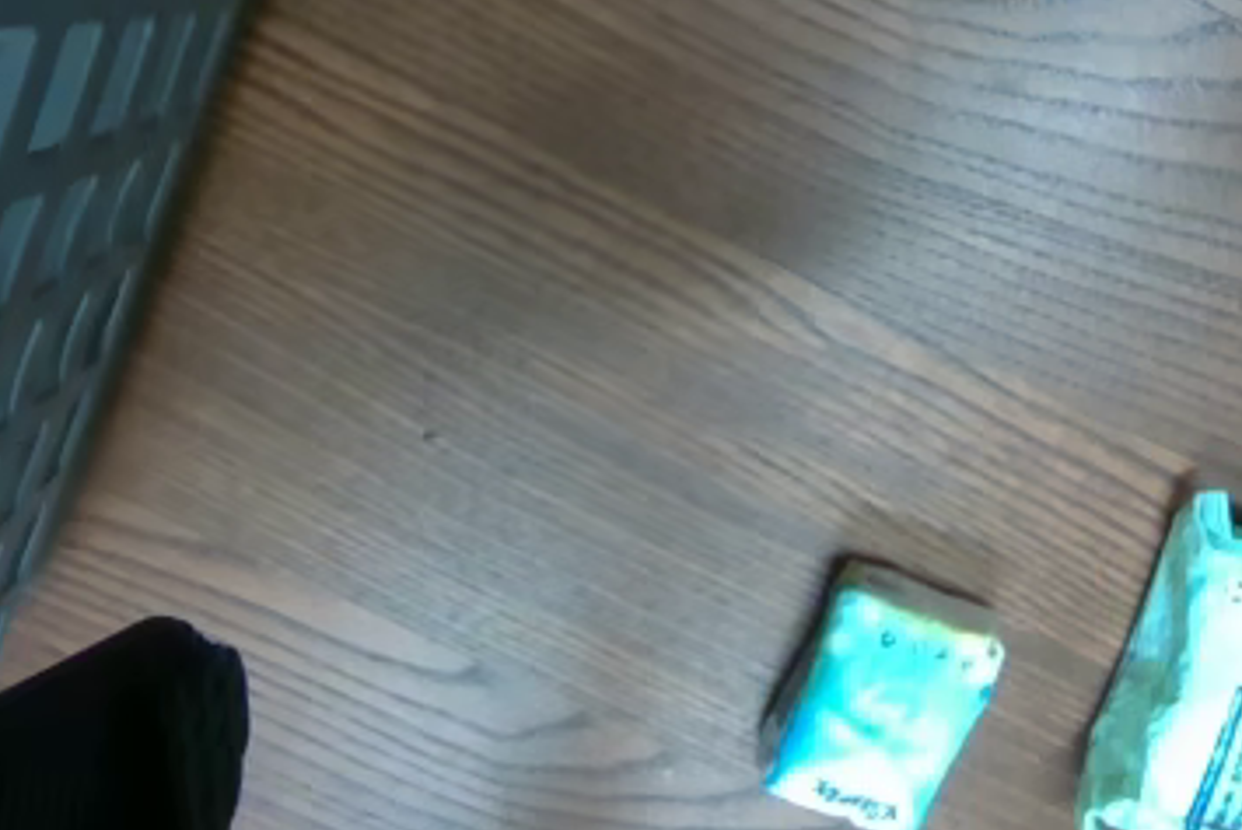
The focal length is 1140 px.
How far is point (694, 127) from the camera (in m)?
0.329
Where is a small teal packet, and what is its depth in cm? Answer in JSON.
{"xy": [886, 688], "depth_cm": 33.8}
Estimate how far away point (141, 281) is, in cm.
30.9
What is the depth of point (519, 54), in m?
0.325
